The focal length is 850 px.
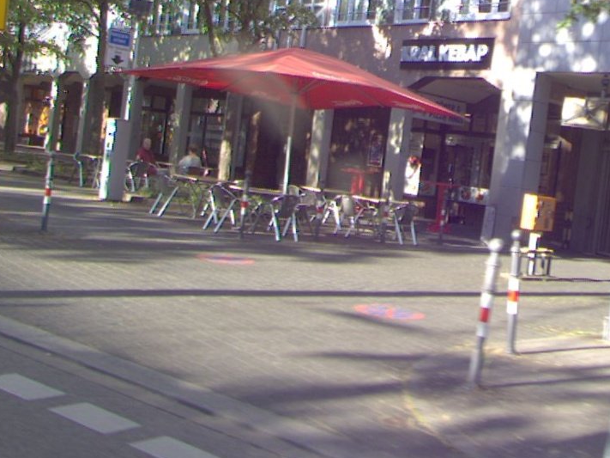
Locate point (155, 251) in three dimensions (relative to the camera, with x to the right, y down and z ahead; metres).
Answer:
(-1.91, 0.27, 11.69)

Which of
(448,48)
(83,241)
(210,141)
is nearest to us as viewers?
(83,241)

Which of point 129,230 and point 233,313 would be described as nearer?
point 233,313

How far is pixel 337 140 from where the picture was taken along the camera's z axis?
26620mm

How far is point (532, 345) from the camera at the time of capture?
788 centimetres

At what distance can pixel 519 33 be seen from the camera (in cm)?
1781

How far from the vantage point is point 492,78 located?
18.4 m

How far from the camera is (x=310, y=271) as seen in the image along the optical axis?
36.6ft

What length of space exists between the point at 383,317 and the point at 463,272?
14.9ft

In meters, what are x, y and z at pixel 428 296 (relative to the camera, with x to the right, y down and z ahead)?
(1.51, 0.79, 10.23)

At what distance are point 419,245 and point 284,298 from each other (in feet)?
24.8

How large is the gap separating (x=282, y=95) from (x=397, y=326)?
11.2 meters

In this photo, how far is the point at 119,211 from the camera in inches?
634

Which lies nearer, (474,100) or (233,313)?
(233,313)

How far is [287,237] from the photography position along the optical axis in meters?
14.9

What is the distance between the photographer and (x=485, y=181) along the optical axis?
22.7 m

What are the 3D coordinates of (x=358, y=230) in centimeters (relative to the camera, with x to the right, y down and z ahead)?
(117, 3, 1820)

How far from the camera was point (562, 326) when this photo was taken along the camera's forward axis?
30.3ft

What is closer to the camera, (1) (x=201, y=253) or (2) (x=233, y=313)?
(2) (x=233, y=313)

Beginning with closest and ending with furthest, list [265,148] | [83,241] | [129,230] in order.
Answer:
[83,241], [129,230], [265,148]

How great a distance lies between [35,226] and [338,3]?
13.1 metres

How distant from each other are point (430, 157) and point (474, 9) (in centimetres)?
570

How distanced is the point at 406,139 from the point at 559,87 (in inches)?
161
